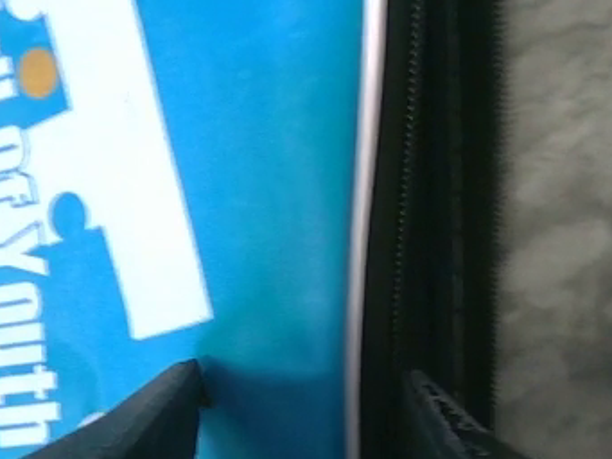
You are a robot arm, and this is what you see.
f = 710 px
How far off is point column 474, row 137 from whoever took this picture? Answer in inches. Answer: 6.8in
how much further back is point column 507, row 217 compared to point column 365, row 74
Answer in inches. Answer: 1.3in
Ranking point column 24, row 373 and point column 444, row 420 by distance from the camera, which comes out farther? Answer: point column 24, row 373
